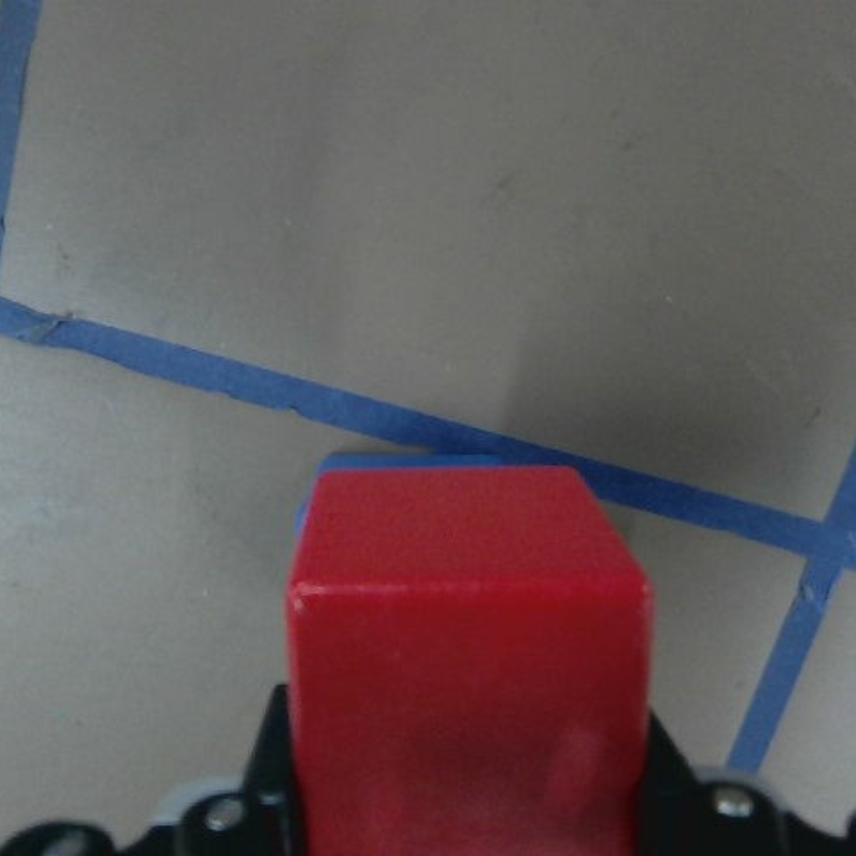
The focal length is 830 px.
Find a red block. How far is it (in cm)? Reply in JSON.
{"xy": [471, 605], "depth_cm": 11.8}
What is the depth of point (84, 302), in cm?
21.4
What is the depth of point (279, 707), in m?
0.14
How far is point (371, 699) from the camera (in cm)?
12.1
